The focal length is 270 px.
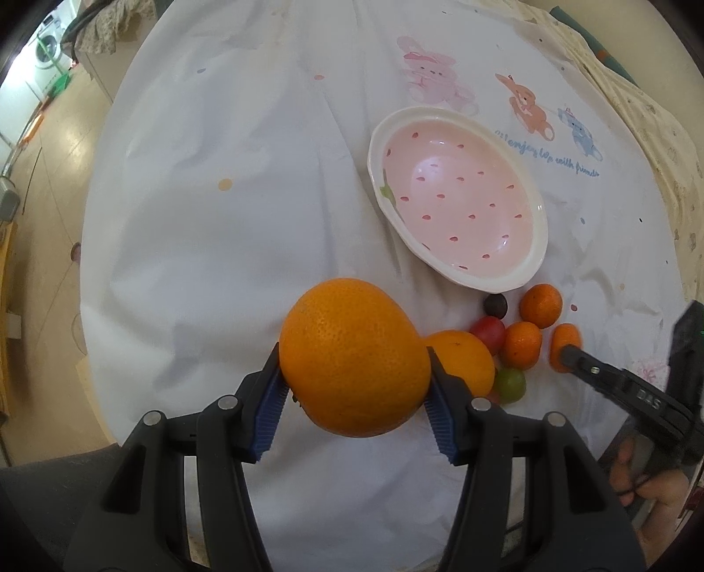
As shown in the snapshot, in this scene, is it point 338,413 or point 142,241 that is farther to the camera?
point 142,241

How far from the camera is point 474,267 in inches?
8.52

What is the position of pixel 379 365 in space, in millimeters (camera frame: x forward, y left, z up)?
(83, -8, -27)

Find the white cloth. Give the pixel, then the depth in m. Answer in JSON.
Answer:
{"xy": [242, 220], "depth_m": 0.168}

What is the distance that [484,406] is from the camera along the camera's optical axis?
0.238 feet

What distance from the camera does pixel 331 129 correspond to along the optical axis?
212 millimetres

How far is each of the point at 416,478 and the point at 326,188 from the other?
0.226 m

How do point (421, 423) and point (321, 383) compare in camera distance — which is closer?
point (321, 383)

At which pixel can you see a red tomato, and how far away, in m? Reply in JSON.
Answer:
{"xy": [489, 332], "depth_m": 0.194}

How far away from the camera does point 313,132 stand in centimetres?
20.5

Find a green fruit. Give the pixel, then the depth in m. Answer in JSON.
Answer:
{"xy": [511, 383], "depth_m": 0.181}

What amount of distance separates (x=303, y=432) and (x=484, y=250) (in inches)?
8.44

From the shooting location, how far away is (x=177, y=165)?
6.32 inches

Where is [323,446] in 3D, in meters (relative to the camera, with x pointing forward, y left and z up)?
(0.152, 0.020, -0.107)

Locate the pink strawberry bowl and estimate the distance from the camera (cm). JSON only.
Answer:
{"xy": [462, 207], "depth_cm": 23.9}

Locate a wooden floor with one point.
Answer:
[40, 185]

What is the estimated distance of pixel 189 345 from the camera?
0.465 ft

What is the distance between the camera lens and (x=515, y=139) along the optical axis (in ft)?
0.897

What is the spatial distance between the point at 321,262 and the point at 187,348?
0.347 feet

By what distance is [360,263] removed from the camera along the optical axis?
0.192 meters

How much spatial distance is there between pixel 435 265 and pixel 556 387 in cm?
18.6

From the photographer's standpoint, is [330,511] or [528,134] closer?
[330,511]
